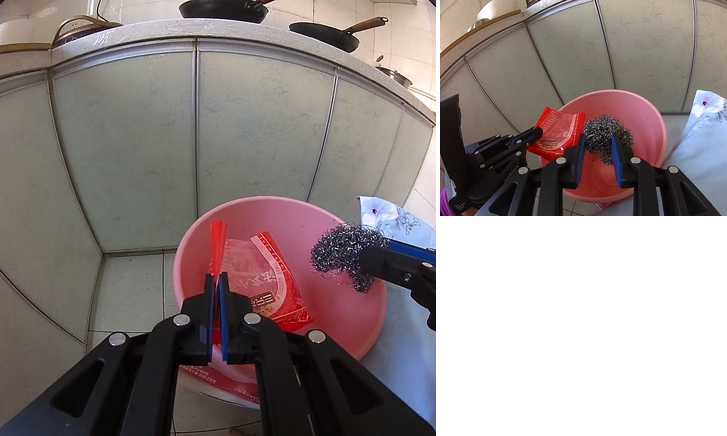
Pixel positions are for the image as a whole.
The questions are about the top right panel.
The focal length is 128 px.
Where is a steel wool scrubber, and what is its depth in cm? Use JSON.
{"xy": [603, 128], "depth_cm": 14.4}
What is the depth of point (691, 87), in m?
0.530
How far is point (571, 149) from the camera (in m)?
0.094
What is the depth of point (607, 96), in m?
0.285
